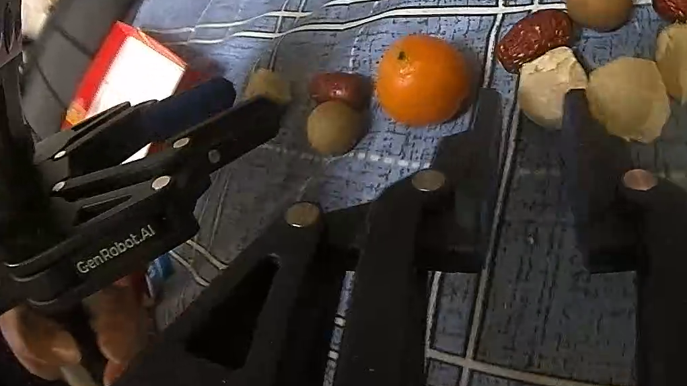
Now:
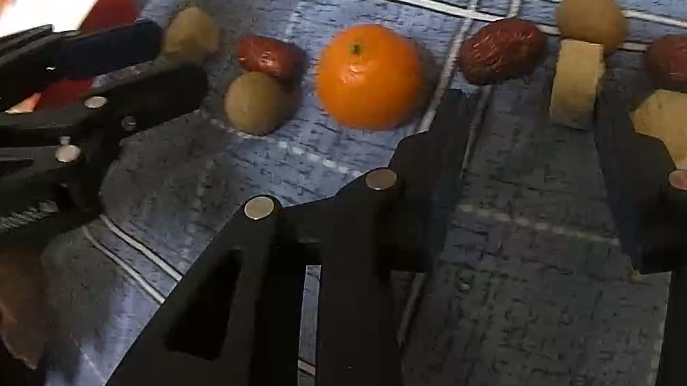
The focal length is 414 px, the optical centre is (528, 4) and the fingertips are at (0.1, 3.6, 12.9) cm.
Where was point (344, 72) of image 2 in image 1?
[397, 78]
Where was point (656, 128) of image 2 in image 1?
[676, 71]
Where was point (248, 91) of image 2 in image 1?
[325, 120]
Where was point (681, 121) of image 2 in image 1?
out of view
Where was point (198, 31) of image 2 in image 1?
[270, 87]
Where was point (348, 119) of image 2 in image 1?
[412, 120]
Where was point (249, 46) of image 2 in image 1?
[319, 85]
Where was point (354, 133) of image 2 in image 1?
[420, 132]
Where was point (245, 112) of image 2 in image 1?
[326, 138]
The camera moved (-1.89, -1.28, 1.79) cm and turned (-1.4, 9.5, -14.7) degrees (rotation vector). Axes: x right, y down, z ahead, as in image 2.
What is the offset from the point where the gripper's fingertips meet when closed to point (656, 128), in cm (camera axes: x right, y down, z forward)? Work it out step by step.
Same point in image 1: (676, 71)
Lens distortion: small
With the camera's turn undone = (676, 71) rotated by (1.4, -9.5, 14.7) degrees = (583, 84)
Shift in x = 583 - 656 = -73 px
Pixels from centre = 583 - 528 = 55 px
Depth = (focal length * move right - pixels from centre * move ahead) / shift = (414 * (-1.89) - 55 * 1.79) / (-73) = (-782.46 - 98.45) / (-73) = -880.91 / (-73) = 12.1 cm
Right of the camera ≈ 4.0 cm
Down from the camera ≈ 3.9 cm
Offset = (right, down, depth) - fingertips = (4.0, 3.9, 12.1) - (0.1, 3.6, 12.9) = (3.9, 0.3, -0.8) cm
Would closing now pinch that exact spot? maybe
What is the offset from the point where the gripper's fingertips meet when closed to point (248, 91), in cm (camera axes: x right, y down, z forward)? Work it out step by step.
Same point in image 1: (325, 120)
Lens distortion: too large to triangulate
Depth by eye ≈ 11.5 cm
Right of the camera ≈ -9.5 cm
Down from the camera ≈ 2.9 cm
Offset = (right, down, depth) - fingertips = (-9.5, 2.9, 11.5) - (0.1, 3.6, 12.9) = (-9.6, -0.7, -1.4) cm
Would closing now pinch that exact spot? no
